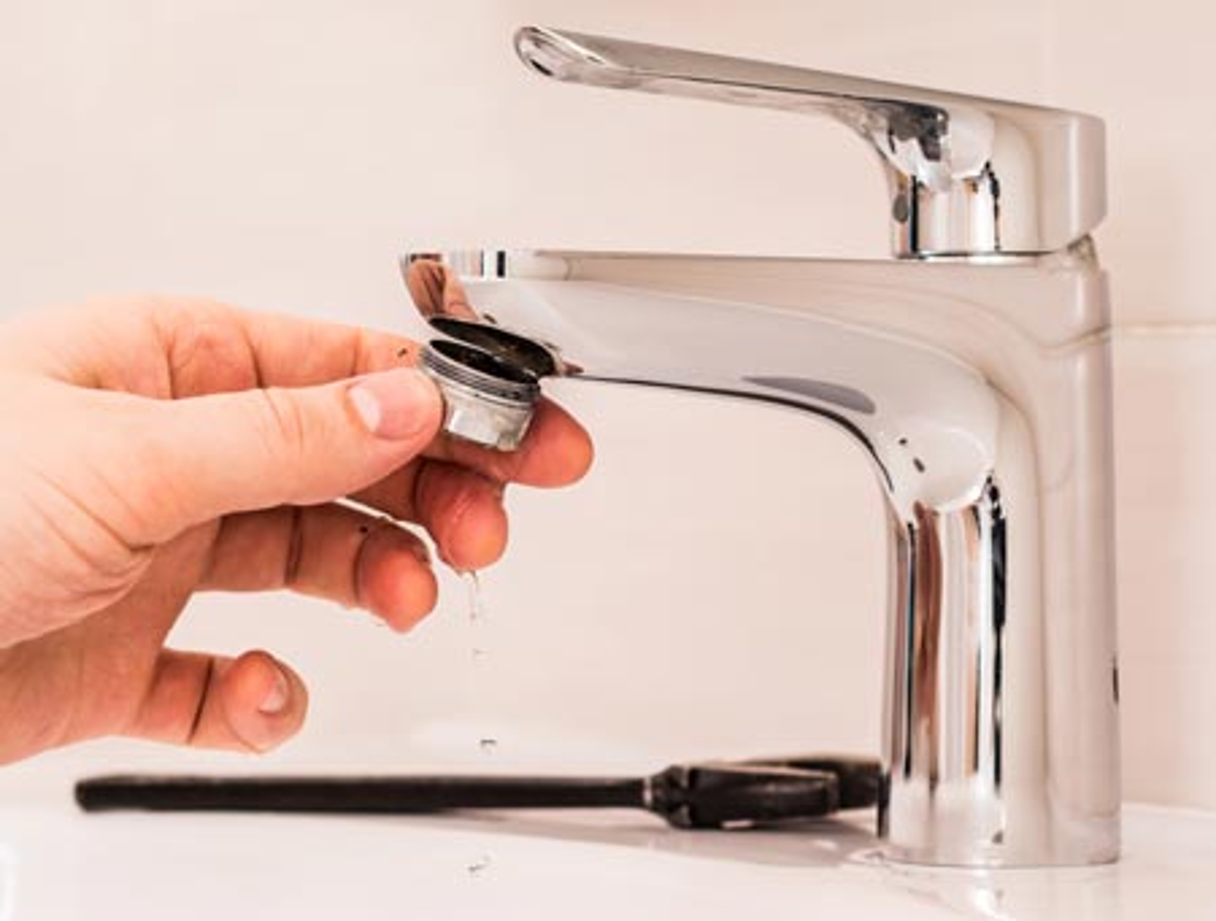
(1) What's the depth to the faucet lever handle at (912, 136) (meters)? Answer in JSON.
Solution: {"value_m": 0.590}
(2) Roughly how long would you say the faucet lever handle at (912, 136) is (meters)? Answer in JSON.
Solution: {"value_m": 0.115}
